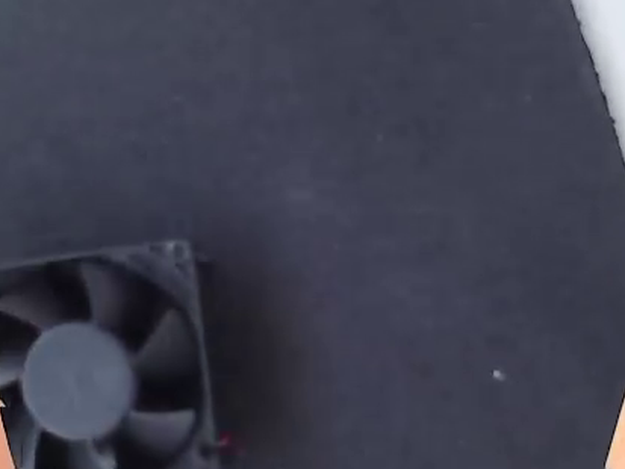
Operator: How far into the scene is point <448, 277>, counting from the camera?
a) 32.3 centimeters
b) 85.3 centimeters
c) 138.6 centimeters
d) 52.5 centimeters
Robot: a
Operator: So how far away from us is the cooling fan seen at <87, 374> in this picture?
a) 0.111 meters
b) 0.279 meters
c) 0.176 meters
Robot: b
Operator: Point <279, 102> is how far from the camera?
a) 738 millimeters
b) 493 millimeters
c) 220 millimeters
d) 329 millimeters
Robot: d
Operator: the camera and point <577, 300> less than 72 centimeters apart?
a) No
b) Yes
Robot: b
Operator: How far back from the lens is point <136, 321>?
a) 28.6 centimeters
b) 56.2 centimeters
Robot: a
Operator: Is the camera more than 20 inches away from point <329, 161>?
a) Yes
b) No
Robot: b
